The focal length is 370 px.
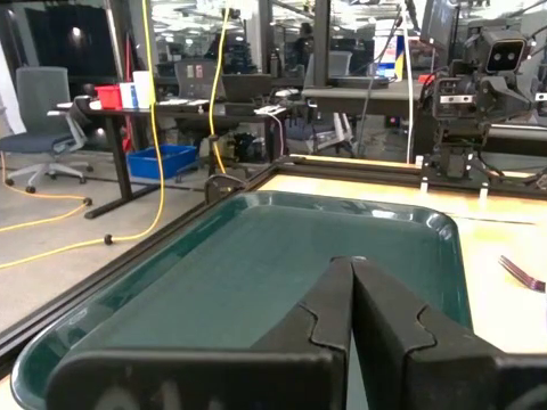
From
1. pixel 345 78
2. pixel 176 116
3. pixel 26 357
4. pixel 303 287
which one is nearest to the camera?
pixel 26 357

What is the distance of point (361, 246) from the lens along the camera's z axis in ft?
1.623

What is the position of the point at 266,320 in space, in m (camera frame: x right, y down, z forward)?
(-0.006, 0.114, 0.365)

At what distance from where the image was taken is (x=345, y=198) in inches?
24.01

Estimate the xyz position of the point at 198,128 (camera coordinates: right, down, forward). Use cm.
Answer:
(-72.4, -75.7, 372.6)

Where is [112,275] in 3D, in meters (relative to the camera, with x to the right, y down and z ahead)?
(-0.170, 0.075, 0.408)

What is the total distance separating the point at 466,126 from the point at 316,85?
0.655m

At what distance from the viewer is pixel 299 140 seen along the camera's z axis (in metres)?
2.861

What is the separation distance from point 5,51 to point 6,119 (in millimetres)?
800

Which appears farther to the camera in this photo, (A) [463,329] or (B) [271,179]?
(B) [271,179]

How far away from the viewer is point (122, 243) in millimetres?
2526

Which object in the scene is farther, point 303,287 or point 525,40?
point 525,40

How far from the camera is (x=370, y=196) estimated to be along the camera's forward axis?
0.673 meters

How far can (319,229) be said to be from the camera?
54.9 centimetres

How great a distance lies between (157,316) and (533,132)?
3.155 ft

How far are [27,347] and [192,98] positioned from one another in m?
2.456

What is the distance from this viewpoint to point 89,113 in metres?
2.588

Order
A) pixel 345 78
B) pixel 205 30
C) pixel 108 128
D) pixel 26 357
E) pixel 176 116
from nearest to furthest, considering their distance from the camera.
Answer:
1. pixel 26 357
2. pixel 345 78
3. pixel 176 116
4. pixel 108 128
5. pixel 205 30

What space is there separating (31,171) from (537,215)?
4.342 m

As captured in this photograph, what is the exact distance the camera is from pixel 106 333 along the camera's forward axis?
0.354 m

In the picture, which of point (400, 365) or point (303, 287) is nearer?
point (400, 365)

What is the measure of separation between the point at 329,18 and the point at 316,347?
1.239 meters

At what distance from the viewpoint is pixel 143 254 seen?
1.488 feet
